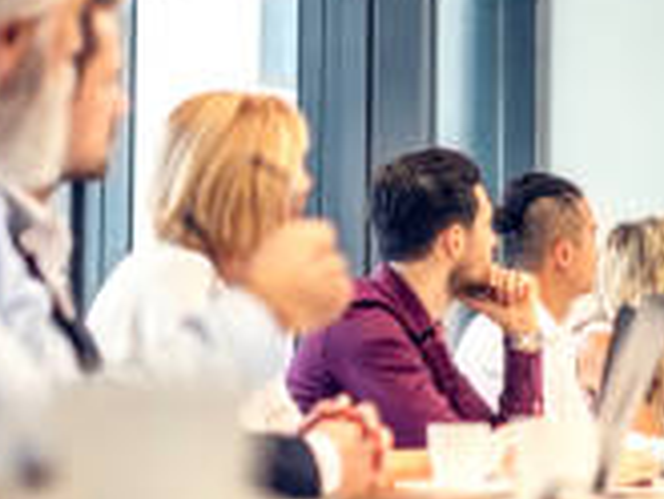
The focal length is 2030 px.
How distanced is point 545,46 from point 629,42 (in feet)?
1.12

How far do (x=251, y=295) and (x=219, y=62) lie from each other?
13.4ft

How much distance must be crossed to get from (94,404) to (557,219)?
3.79m

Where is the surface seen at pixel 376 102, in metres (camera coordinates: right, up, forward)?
(0.14, 0.45, 6.24)

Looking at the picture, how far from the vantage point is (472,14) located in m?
7.17

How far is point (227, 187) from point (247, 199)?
0.04m

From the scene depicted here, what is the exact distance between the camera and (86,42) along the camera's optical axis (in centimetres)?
227

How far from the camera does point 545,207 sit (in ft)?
15.2

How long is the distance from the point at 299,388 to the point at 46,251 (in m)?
1.46

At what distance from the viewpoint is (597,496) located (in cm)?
206

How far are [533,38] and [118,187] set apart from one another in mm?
2056

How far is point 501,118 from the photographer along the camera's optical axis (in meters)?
7.61

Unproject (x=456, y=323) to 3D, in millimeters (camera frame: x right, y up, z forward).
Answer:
(439, -261, 7105)

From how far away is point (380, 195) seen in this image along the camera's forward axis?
12.6 ft

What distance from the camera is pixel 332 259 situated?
8.40 ft

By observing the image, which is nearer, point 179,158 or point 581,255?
point 179,158

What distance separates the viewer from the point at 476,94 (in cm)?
727

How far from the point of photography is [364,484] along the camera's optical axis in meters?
2.19

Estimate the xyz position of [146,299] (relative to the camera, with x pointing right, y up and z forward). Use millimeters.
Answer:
(-249, -68, 2798)
